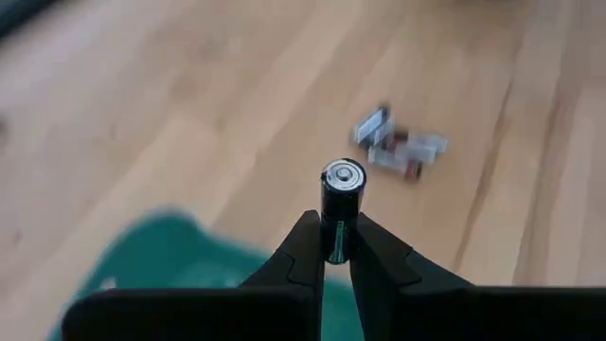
**Question:** Determine the distance from point column 370, row 87 to point column 460, row 116. Use centimetres.
**Answer:** 9.9 cm

**Question:** distance camera point column 157, row 66
Use centimetres.
**Answer:** 31.9 cm

**Question:** How far from the camera would you say point column 542, row 62 is? Use centimetres.
**Answer:** 36.2 cm

